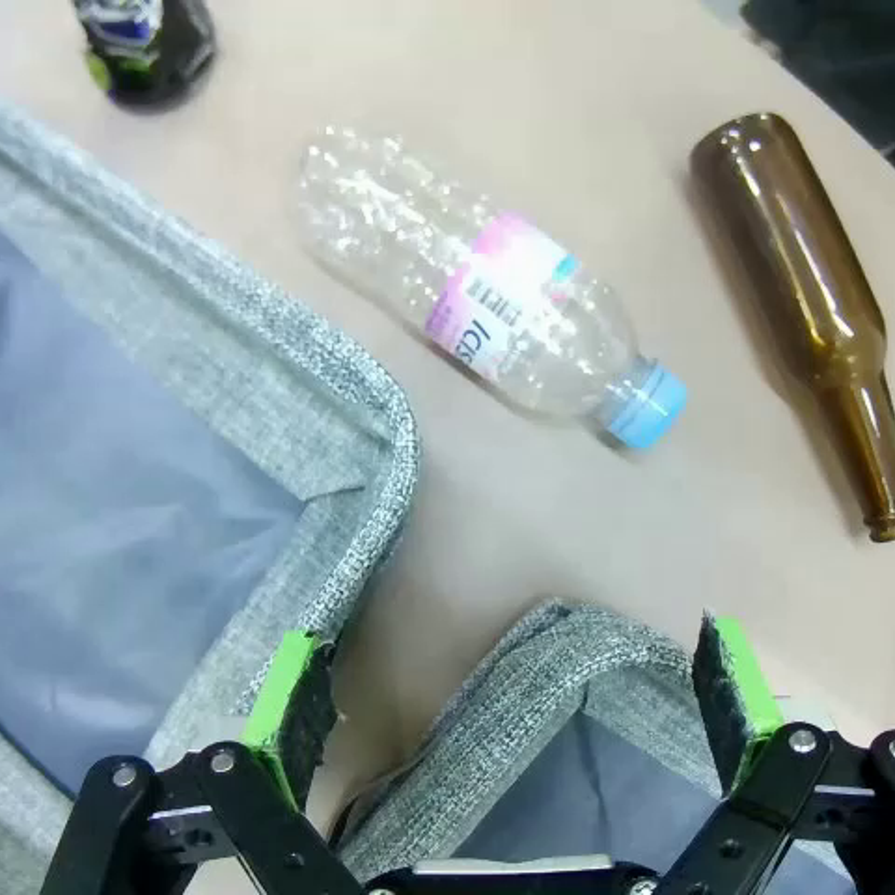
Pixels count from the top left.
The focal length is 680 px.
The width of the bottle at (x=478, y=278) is 55 millimeters.
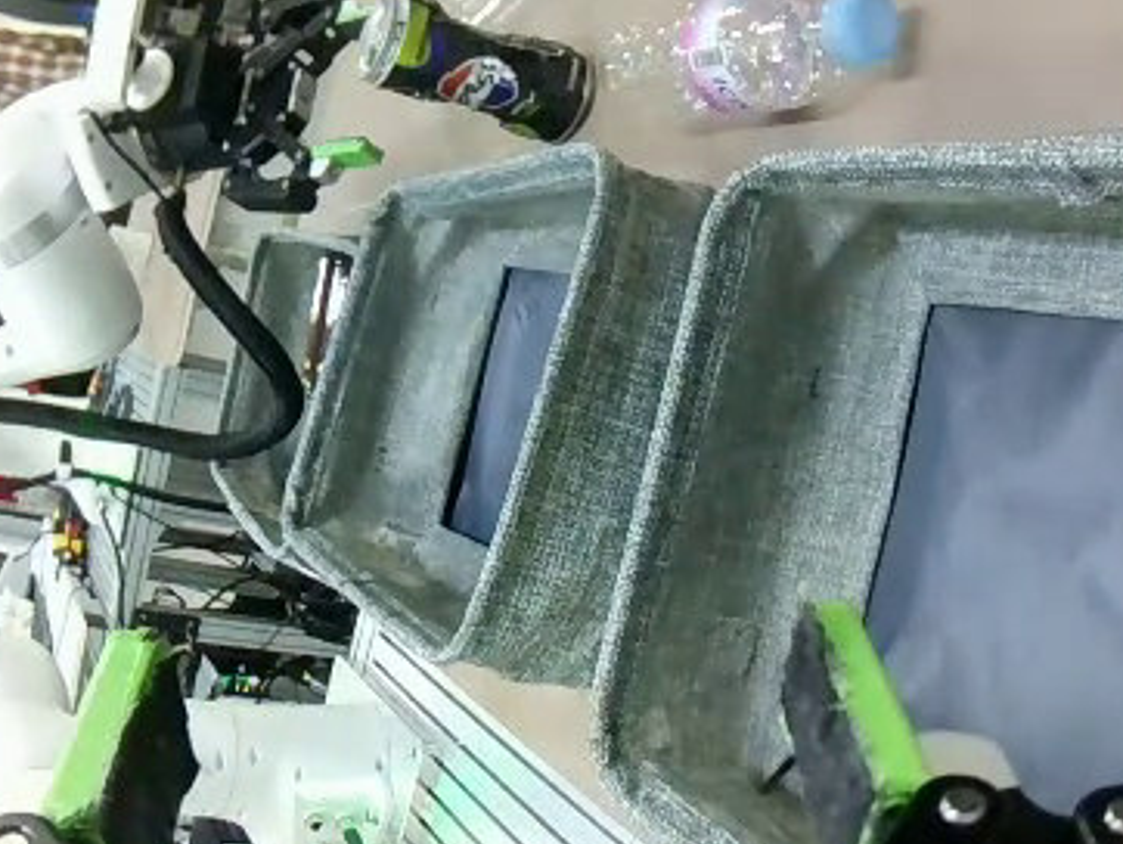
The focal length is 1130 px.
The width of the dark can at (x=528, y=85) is 45 millimeters.
